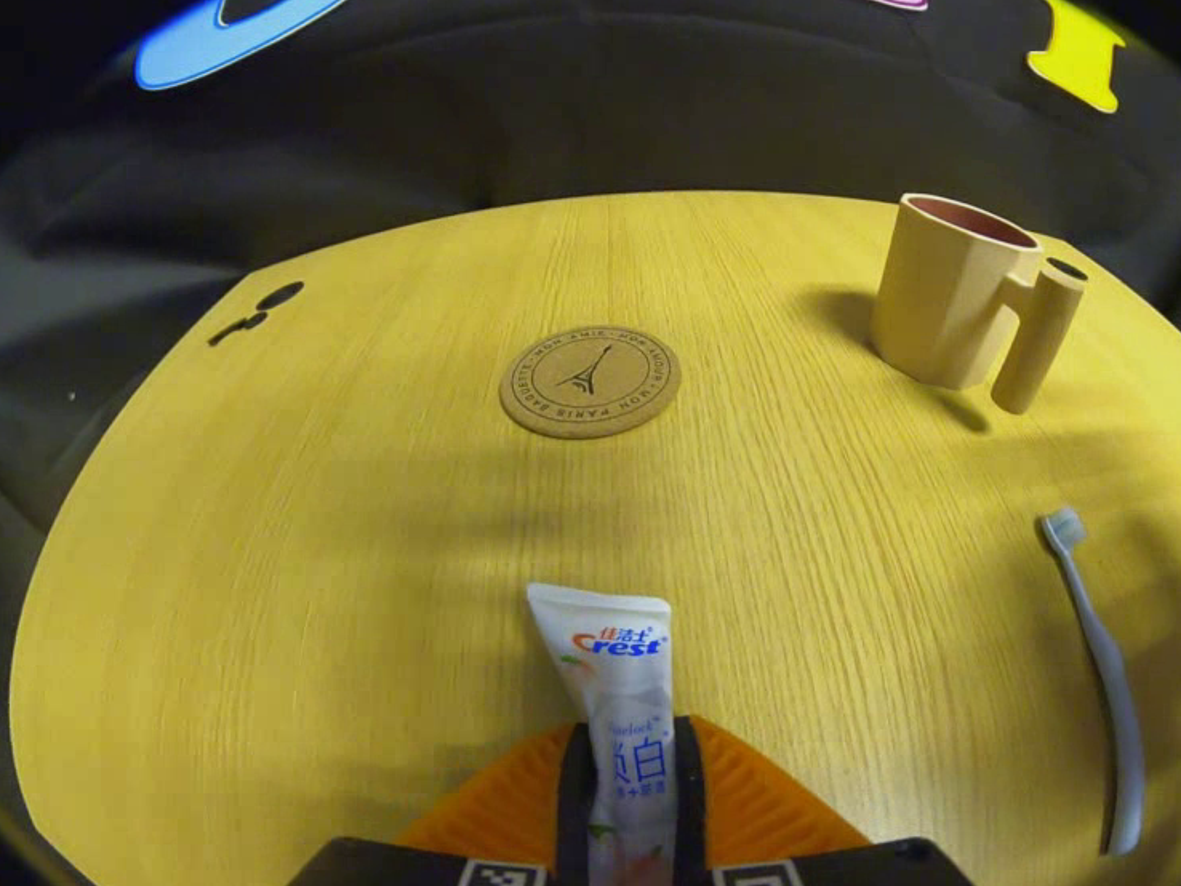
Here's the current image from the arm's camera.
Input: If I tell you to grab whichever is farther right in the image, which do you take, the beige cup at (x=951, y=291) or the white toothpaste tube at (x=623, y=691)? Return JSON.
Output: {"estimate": "the beige cup"}
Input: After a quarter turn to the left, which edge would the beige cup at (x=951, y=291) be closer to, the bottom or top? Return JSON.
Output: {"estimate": "top"}
